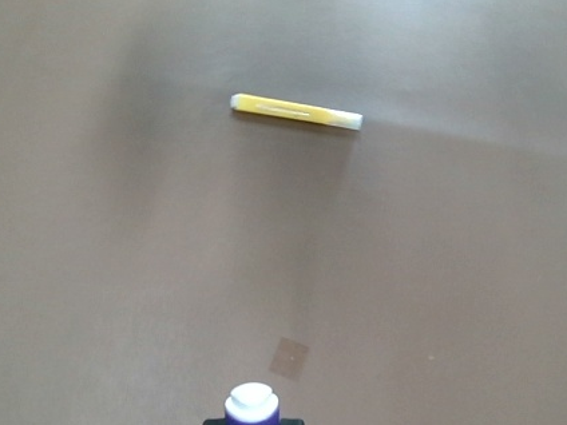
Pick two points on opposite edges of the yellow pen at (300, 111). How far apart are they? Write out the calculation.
Physical span ≈ 13.7 cm
Opposite edges: (230, 101), (361, 121)
Apparent span = √((361 − 230)² + (121 − 101)²) = 133 px
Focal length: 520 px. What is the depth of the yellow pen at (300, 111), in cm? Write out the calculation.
Depth = focal length × physical span ÷ apparent span = 520 × 13.7 ÷ 133 = 53.6 cm
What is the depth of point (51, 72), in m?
0.52
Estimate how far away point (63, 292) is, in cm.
40.1
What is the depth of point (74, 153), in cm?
47.2
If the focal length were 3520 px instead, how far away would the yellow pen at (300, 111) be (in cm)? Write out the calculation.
Depth = focal length × physical span ÷ apparent span = 3520 × 13.7 ÷ 133 = 362.6 cm
